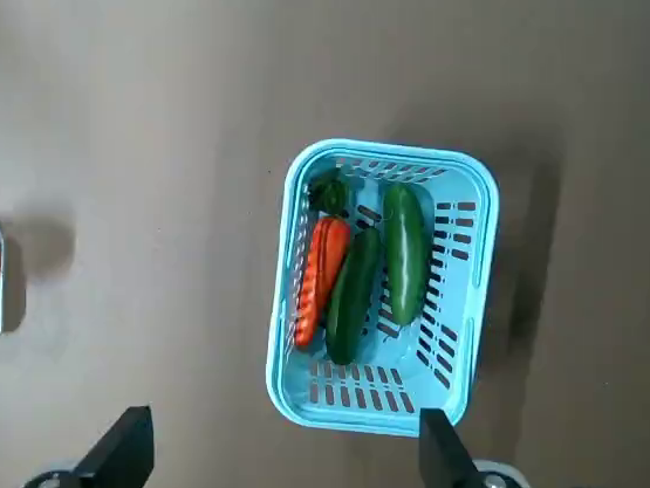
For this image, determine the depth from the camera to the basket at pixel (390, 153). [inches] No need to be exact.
17in or so.
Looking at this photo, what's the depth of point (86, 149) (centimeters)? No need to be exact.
That's 55cm.
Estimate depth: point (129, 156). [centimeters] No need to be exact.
55cm from the camera.
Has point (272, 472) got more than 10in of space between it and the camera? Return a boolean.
true
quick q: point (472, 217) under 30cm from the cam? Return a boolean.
false
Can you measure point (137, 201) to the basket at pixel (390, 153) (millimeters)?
326mm
